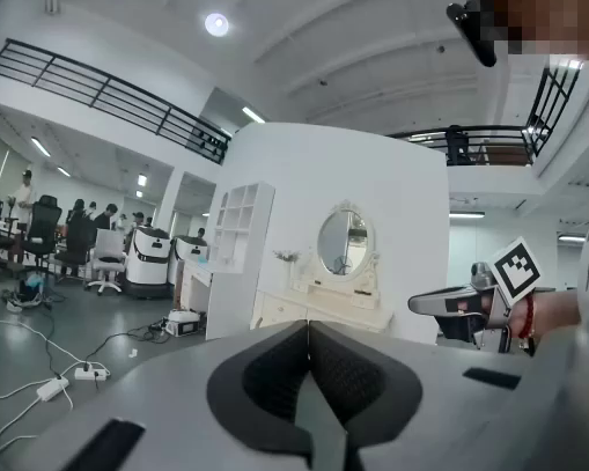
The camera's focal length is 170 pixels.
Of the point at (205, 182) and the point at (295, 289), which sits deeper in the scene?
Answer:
The point at (205, 182)
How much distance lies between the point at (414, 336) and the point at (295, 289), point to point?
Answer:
3.3 ft
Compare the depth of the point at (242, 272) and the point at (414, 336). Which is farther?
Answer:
The point at (242, 272)
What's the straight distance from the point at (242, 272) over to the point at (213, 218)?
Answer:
6.3 ft
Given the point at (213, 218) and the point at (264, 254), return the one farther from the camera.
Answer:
The point at (213, 218)
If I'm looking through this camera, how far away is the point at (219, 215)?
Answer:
8.8 ft
